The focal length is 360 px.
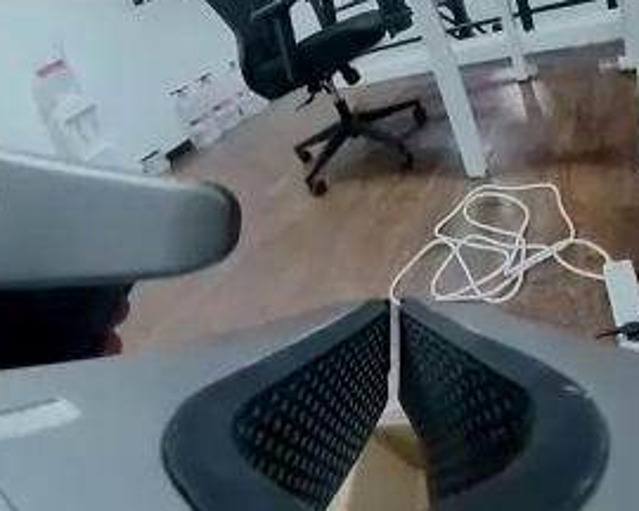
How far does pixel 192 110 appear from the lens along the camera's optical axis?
288.8 centimetres

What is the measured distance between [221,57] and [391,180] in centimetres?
267.9

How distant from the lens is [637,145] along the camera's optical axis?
699 mm

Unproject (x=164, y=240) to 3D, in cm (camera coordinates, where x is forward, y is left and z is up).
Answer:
(8.8, 3.8, 0.2)

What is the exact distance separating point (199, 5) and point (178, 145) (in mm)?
1317

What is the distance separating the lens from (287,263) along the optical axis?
1.196 m

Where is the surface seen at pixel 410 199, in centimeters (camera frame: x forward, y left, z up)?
(109.0, -28.3, 16.6)

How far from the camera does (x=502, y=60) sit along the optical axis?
1.506m

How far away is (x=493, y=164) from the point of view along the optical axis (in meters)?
0.988

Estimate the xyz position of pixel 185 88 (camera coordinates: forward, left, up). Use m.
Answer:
(2.827, 1.213, 1.351)

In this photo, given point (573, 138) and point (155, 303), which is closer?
point (573, 138)

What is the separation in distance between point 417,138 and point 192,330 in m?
1.074

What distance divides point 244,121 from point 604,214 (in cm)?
295.5

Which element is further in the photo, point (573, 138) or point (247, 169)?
point (247, 169)

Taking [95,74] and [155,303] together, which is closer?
[155,303]

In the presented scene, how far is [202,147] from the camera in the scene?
3.064 metres

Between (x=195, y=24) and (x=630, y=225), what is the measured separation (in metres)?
3.503

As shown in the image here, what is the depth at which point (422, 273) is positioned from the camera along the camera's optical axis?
2.841 feet

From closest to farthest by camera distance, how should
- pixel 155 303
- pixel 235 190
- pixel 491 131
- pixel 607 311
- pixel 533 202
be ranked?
1. pixel 607 311
2. pixel 533 202
3. pixel 491 131
4. pixel 155 303
5. pixel 235 190

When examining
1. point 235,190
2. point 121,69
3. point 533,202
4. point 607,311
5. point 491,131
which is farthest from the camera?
point 121,69

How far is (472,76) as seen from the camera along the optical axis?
1549mm

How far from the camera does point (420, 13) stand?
69.3cm

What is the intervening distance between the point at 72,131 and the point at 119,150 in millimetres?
546
